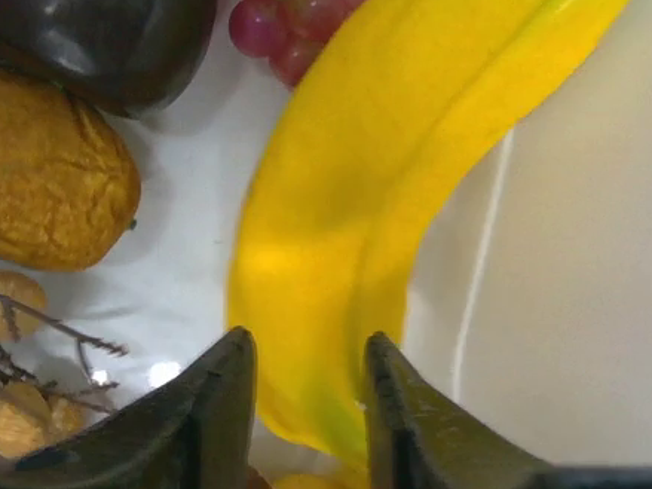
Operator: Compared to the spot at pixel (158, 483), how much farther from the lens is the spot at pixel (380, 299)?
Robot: 8.6 cm
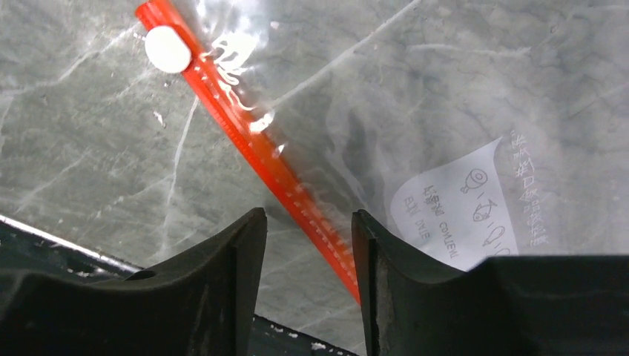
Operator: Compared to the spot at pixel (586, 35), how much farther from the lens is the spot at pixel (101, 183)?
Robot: 3.0 cm
